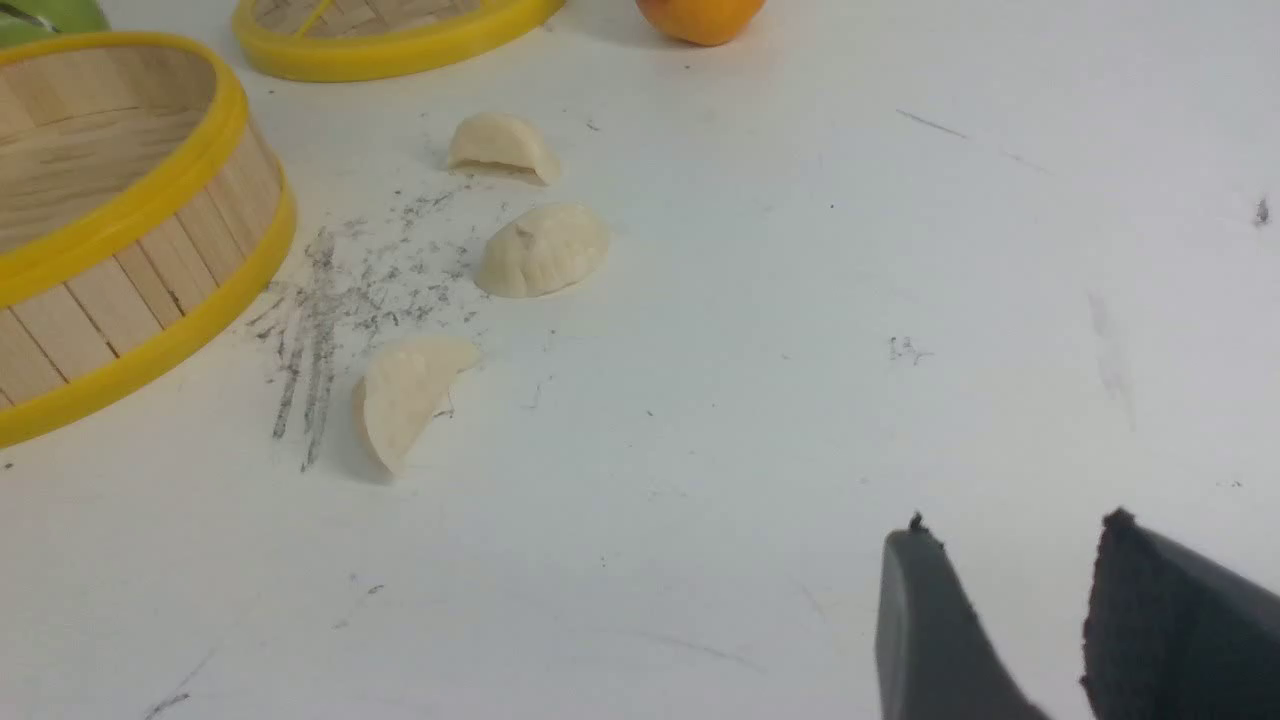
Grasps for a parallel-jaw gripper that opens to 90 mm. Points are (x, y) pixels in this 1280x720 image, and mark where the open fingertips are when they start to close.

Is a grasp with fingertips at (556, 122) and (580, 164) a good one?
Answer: No

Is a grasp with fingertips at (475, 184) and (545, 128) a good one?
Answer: Yes

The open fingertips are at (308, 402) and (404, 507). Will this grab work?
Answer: No

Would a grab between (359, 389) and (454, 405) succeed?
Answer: Yes

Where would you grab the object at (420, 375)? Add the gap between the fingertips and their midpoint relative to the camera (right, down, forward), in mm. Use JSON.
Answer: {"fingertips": [[358, 370], [464, 464]], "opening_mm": 69, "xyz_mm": [-86, 13, 312]}

